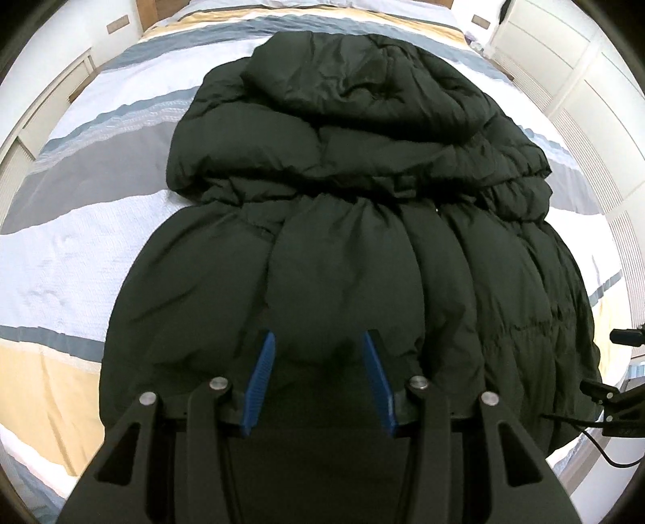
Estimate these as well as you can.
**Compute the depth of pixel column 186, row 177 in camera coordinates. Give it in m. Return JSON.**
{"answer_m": 0.197}

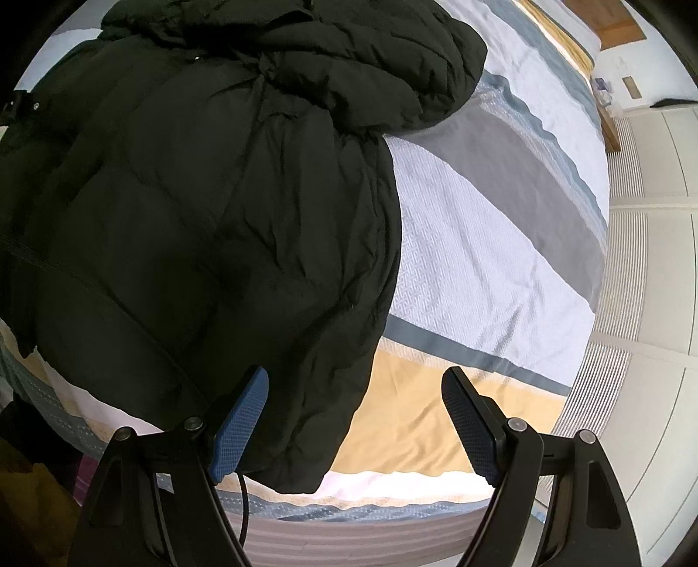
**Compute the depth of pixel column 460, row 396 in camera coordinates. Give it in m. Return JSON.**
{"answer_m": 0.092}

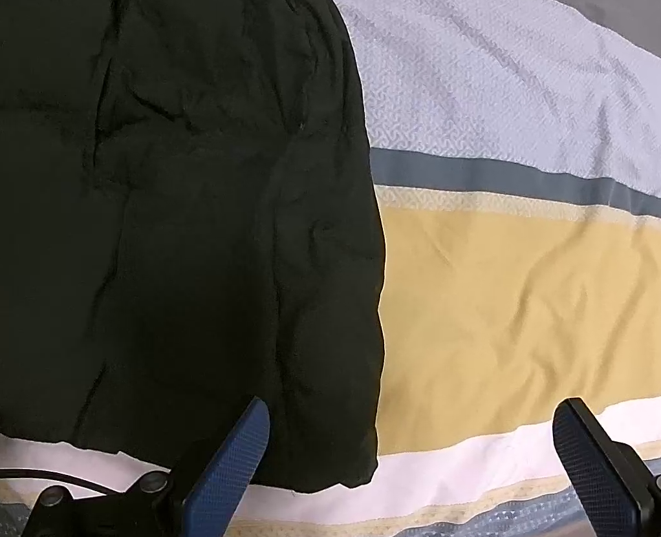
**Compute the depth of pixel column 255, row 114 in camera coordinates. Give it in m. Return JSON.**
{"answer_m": 0.193}

